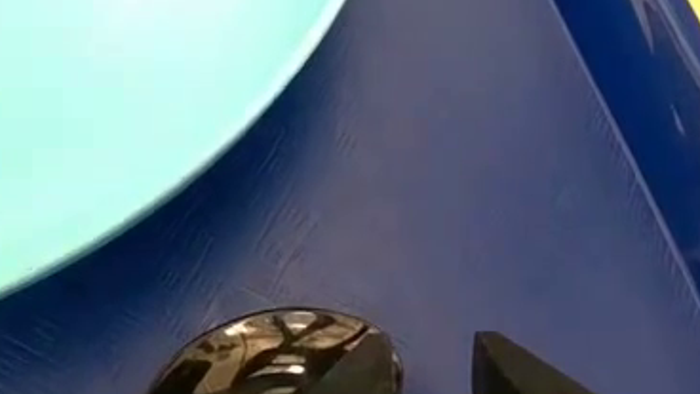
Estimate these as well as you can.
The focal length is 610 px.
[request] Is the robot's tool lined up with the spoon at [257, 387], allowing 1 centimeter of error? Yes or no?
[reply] no
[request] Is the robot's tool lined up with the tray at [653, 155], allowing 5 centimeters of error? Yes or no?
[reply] no
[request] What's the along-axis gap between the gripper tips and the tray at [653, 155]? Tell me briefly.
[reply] 5.9 centimeters or so.
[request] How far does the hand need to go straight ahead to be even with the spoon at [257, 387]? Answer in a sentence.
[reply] It's 0.8 centimeters.
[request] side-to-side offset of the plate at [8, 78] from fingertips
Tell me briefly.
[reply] Probably 9.2 centimeters to the left.
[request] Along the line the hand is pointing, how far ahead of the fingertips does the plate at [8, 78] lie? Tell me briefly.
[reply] 4.6 centimeters more.
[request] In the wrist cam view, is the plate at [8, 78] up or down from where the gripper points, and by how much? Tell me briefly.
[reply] 4.4 centimeters up in the tool frame.
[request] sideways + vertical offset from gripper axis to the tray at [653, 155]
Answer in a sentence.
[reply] Shift 6.2 centimeters to the right and 2.4 centimeters up.
